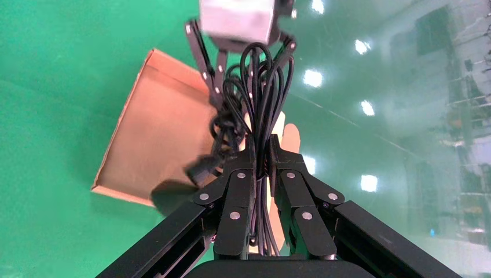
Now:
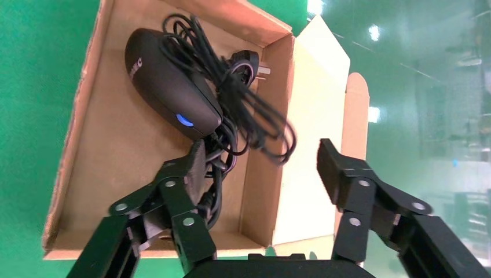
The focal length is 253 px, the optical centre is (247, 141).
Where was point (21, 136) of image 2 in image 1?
[88, 129]
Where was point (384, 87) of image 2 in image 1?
[316, 139]
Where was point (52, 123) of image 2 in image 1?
[103, 125]
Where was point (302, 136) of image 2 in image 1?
hidden
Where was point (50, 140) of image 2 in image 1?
[100, 133]
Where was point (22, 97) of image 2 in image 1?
[93, 111]
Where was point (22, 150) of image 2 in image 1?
[87, 135]
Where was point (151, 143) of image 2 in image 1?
[150, 144]
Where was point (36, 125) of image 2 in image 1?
[96, 124]
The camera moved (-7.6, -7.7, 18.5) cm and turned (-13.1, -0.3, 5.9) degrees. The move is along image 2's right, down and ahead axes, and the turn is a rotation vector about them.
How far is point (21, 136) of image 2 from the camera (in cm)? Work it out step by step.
Match in image 1: (88, 129)
Lens distortion: small
Corrected for the turn = (88, 129) rotated by (13.1, 0.3, -5.9) degrees = (82, 87)
Disparity in x = 82 − 21 = 61 px
Pixels from centre = 82 − 247 = -165 px
Depth = (focal length × move right − pixels from centre × move ahead) / disparity = (253 × (-7.6) − (-165) × 18.5) / 61 = (-1922.8 − (-3052.5)) / 61 = 1129.7 / 61 = 18.5 cm
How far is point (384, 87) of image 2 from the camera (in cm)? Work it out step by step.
Match in image 1: (316, 139)
Lens distortion: small
Corrected for the turn = (316, 139) rotated by (13.1, 0.3, -5.9) degrees = (316, 73)
Disparity in x = 316 − 384 = -68 px
Pixels from centre = 316 − 247 = 69 px
Depth = (focal length × move right − pixels from centre × move ahead) / disparity = (253 × (-7.6) − 69 × 18.5) / (-68) = (-1922.8 − 1276.5) / (-68) = -3199.3 / (-68) = 47.0 cm
